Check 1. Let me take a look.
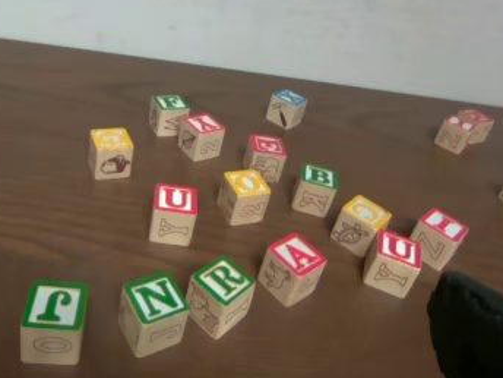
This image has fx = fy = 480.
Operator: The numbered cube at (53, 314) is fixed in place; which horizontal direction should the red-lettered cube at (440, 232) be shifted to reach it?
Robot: Left.
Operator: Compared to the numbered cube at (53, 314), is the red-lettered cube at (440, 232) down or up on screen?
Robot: Up.
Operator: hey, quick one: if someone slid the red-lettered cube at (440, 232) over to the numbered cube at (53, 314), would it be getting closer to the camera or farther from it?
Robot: Closer.
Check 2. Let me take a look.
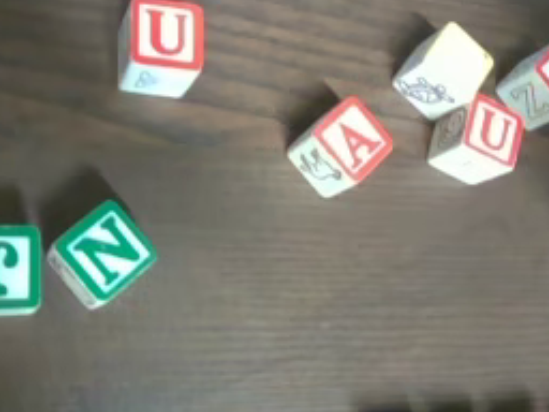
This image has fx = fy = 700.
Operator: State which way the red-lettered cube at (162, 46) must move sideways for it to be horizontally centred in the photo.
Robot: Right.
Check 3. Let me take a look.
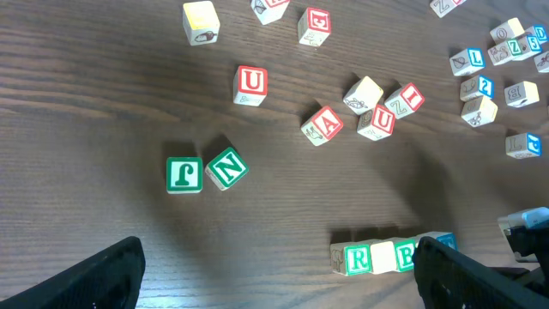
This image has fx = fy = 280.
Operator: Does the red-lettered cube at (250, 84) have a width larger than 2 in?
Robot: No.
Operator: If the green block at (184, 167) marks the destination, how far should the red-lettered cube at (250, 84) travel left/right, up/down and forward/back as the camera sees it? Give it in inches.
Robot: Left 2.2 in, down 3.3 in and back 1.5 in.
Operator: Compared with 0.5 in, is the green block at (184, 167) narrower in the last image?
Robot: No.
